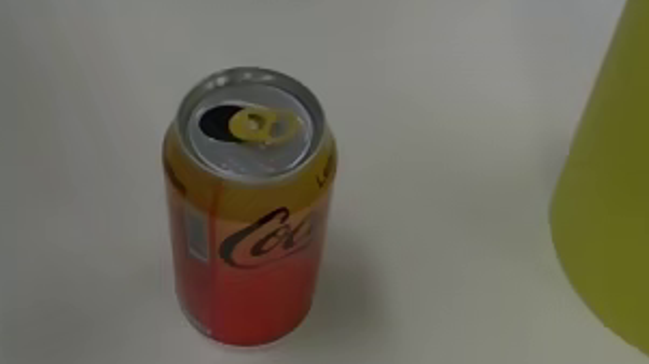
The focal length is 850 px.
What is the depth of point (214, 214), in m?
0.305
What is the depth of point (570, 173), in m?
0.410
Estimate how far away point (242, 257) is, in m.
0.324
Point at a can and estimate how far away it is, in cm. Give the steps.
Position in the image: (249, 207)
Endpoints: (169, 206), (328, 206)
Size in the image = 328 - 169 = 159 px
Real size: about 6.0 cm
Distance from the camera = focal length * real size / size in the image = 850 * 6.0 / 159 = 32.1 cm
